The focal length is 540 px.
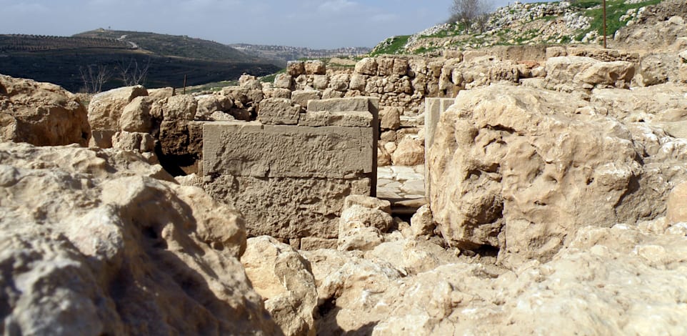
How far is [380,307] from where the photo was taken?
2107mm

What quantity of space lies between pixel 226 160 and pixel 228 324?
160 inches

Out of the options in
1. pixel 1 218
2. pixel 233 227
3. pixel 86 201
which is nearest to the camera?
pixel 1 218

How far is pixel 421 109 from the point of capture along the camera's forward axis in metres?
12.9

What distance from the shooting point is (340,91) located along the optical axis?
13.0m

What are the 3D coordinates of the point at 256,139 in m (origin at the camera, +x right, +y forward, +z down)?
(-0.85, 5.30, -0.28)

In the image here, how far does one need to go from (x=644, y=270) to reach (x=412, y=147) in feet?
22.6

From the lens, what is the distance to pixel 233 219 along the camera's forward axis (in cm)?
171

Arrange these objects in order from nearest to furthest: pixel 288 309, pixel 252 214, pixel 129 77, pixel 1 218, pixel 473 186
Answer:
pixel 1 218
pixel 288 309
pixel 473 186
pixel 252 214
pixel 129 77

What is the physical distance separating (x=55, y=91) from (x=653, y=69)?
585 centimetres

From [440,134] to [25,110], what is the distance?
2.75 m

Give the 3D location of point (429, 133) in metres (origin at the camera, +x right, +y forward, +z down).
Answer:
(0.84, 5.31, -0.34)

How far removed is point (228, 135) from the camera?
17.4 feet

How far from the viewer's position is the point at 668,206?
253 centimetres

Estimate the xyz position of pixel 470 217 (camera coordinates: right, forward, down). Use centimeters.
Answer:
(77, 331, 30)

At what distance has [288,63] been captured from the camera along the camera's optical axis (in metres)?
14.2

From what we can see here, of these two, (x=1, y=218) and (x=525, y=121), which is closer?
(x=1, y=218)

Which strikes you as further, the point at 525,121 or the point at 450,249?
the point at 450,249

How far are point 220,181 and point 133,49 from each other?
158 feet

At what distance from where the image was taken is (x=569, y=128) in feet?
9.55

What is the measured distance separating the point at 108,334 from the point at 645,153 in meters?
2.86

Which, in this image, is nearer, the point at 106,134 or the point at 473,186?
the point at 473,186

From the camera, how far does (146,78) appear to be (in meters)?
33.4
